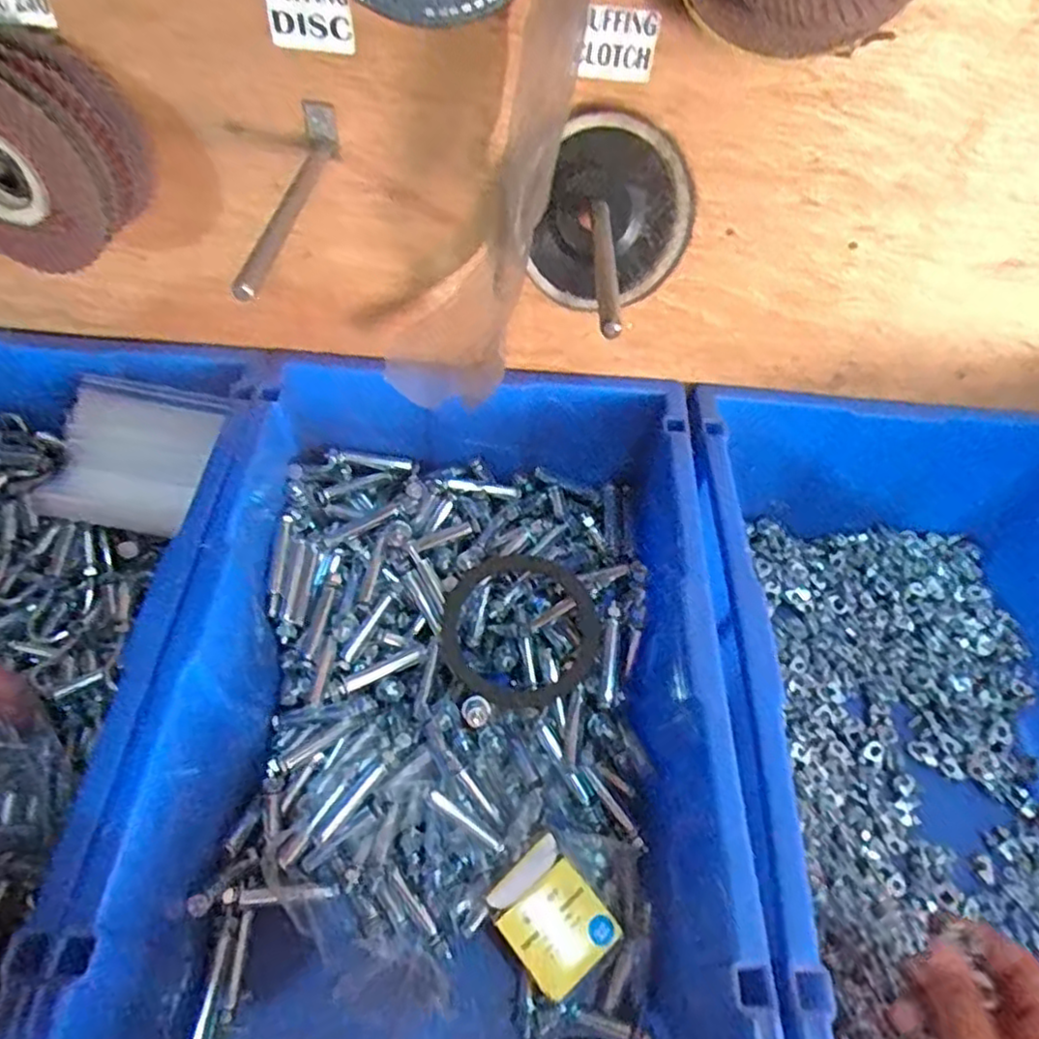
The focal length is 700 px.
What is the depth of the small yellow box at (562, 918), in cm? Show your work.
Edges: (511, 867), (590, 972)
Actual size ≈ 7.5 cm
Size in the image = √((590 - 511)² + (972 - 867)²) = 131 px
Depth = focal length × actual size / size in the image = 700 × 7.5 / 131 = 40.1 cm
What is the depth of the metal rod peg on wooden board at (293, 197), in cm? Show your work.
Edges: (326, 102), (248, 301)
Actual size ≈ 10.1 cm
Size in the image = √((326 - 248)² + (301 - 102)²) = 214 px
Depth = focal length × actual size / size in the image = 700 × 10.1 / 214 = 33.0 cm
